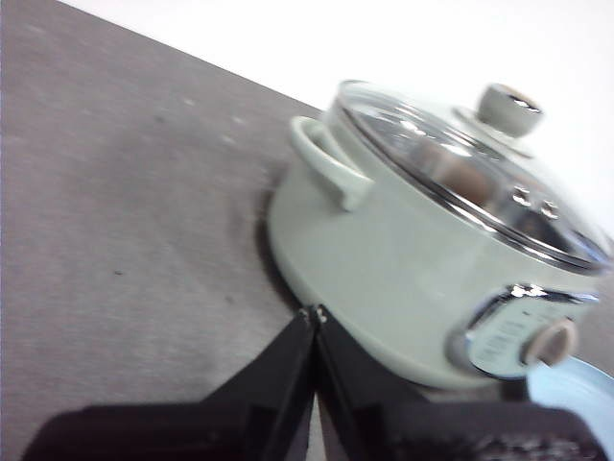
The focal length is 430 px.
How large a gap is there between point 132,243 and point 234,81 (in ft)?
1.496

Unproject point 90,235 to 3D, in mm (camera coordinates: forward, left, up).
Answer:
(292, 149, -3)

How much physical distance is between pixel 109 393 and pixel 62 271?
0.086 meters

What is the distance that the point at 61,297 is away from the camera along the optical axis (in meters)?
0.247

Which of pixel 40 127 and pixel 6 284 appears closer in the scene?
pixel 6 284

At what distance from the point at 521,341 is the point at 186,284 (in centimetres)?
21.7

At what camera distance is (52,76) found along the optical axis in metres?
0.440

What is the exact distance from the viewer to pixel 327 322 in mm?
116

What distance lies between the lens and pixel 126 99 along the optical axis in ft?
1.550

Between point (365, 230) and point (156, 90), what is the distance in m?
0.382

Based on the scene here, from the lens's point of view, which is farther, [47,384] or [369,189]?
[369,189]

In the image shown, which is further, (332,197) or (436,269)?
(332,197)

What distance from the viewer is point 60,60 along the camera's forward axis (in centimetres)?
47.3

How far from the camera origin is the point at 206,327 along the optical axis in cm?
27.7

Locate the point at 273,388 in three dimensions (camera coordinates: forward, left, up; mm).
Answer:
(84, 8, -30)

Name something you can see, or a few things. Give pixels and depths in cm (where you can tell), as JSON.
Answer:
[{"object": "steamer", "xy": [404, 279], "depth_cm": 25.8}, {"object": "grey table", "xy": [115, 240], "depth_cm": 29.9}, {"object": "orange-brown potato", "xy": [459, 175]}]

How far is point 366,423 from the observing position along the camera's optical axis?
6.4 centimetres

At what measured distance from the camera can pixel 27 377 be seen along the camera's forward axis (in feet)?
0.671
